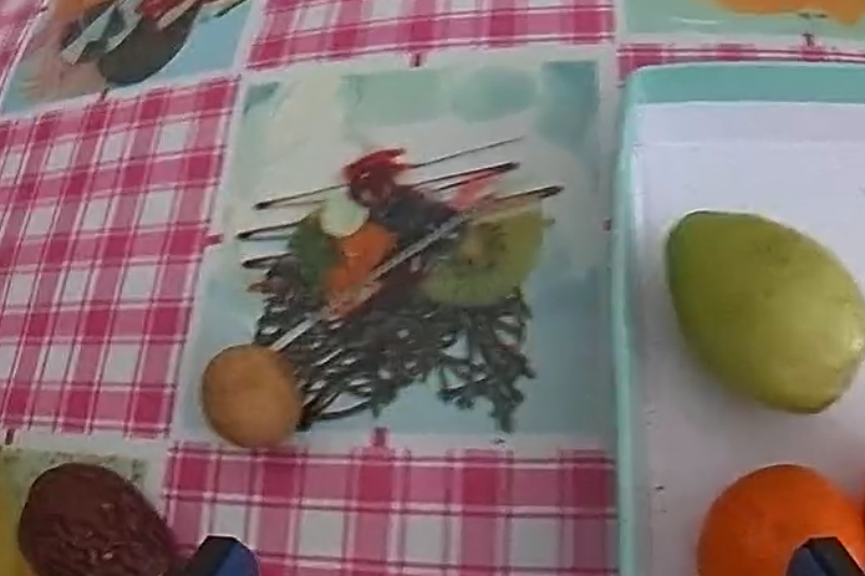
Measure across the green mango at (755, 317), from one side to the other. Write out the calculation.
Actual size ≈ 3.7 cm
Edge pixels: (721, 386), (799, 230)
Size in the image = √((799 - 721)² + (386 - 230)²) = 174 px
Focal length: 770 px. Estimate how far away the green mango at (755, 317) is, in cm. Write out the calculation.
Distance from the camera = focal length · actual size / size in the image = 770 · 3.7 / 174 = 16.4 cm
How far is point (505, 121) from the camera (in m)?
0.215
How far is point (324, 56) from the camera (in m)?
0.231
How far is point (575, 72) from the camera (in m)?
0.218
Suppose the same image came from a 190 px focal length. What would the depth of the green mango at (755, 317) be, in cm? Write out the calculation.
Distance from the camera = focal length · actual size / size in the image = 190 · 3.7 / 174 = 4.0 cm
